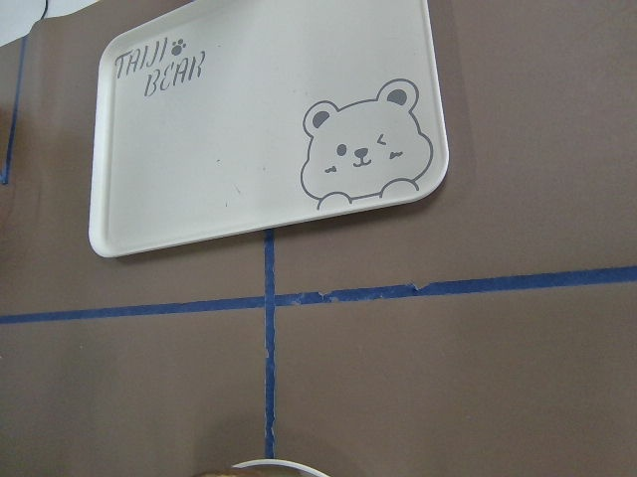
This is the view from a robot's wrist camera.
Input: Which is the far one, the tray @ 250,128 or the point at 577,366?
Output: The tray @ 250,128.
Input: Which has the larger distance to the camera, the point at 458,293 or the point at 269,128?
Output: The point at 269,128.
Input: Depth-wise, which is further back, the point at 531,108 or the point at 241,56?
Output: The point at 241,56.
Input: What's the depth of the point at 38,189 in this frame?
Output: 572 millimeters.
